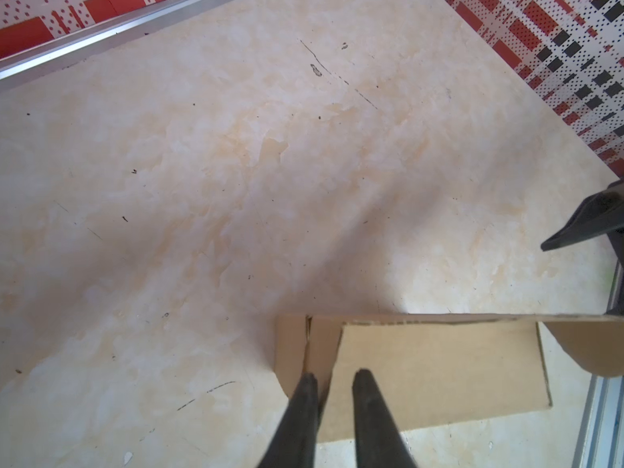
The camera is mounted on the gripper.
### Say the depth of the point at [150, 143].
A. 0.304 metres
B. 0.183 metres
A.

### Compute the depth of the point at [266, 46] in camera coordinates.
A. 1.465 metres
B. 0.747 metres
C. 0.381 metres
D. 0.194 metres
C.

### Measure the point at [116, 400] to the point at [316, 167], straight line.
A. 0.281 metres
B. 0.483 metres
A.

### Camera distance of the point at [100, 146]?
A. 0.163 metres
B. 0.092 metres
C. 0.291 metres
C.

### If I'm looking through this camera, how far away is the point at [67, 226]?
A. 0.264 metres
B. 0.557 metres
A.

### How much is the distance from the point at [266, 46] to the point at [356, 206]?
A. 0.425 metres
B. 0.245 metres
B.

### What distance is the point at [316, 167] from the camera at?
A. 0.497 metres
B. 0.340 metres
B.

